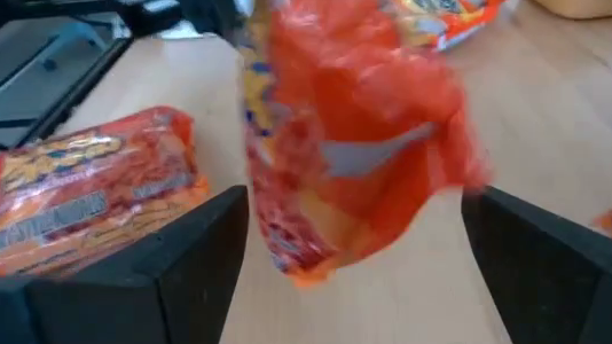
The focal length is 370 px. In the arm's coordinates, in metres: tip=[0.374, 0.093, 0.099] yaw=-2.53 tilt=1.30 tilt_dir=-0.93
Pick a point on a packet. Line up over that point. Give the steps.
Packet: at (340, 110)
Going straight down, the gripper lands at: (351, 208)
Offset right in the image ≈ -0.001 m
Offset up in the image ≈ 0.002 m
Image right, in the arm's axes = (cos(yaw), sin(yaw)) = (cos(-2.53), sin(-2.53)) = (-0.819, -0.574)
Image up, in the arm's axes = (-sin(yaw), cos(yaw)) = (0.574, -0.819)
Move = offset right × image right + offset up × image up = -0.001 × (-0.819, -0.574) + 0.002 × (0.574, -0.819) = (0.002, -0.001) m
New position = tip + move = (0.374, 0.093) + (0.002, -0.001) = (0.376, 0.092) m
Distance to move = √(0.002² + (-0.001)²) = 0.002 m
Lined up already (within 0.02 m)? 0.002 < 0.02, so yes
